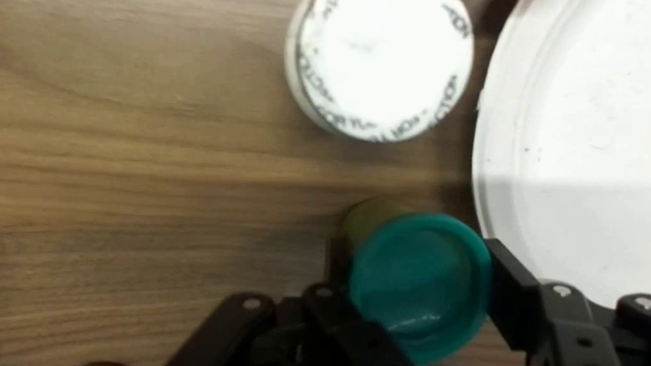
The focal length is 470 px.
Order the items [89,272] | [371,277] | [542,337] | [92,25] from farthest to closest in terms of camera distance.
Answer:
1. [89,272]
2. [92,25]
3. [371,277]
4. [542,337]

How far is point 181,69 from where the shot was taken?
0.594 ft

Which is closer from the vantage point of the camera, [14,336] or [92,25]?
[92,25]

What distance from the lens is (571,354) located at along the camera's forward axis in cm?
9.1

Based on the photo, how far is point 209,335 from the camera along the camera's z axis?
10.4 centimetres

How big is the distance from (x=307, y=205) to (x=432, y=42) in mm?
107

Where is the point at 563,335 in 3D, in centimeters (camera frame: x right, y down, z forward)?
(5.0, 3.2, 9.6)

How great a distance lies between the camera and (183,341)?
209 mm

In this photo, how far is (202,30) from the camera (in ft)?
0.586

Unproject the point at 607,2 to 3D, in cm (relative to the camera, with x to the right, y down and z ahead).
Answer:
(11.0, -7.0, 18.4)

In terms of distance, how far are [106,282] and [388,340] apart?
14.9 centimetres

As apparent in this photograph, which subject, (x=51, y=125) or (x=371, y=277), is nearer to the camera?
(x=371, y=277)

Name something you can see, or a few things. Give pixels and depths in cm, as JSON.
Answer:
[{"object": "white bottle", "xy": [387, 54], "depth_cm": 10.3}, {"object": "small container", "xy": [429, 289], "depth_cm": 15.3}]

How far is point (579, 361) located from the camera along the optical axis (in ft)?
0.292

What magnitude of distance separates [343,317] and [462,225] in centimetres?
5.7

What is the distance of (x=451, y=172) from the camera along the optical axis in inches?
7.84

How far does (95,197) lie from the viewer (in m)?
0.190

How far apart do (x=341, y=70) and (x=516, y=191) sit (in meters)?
0.119
